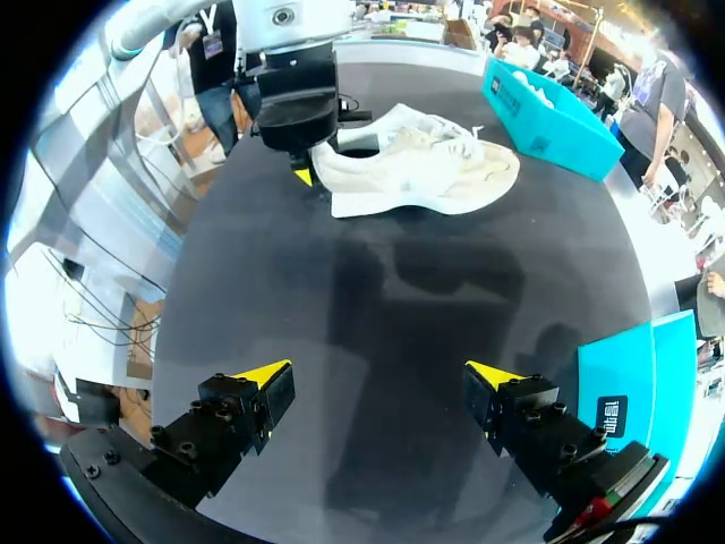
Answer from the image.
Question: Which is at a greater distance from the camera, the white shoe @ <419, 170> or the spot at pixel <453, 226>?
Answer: The spot at pixel <453, 226>.

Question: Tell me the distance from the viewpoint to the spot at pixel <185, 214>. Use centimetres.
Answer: 105.3 centimetres.

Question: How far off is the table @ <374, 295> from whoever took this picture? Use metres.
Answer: 0.283 metres.

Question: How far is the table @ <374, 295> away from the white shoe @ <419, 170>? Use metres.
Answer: 0.165 metres.

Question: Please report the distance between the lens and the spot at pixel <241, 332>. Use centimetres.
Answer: 26.2 centimetres.

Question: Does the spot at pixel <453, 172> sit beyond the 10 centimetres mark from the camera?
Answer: Yep.

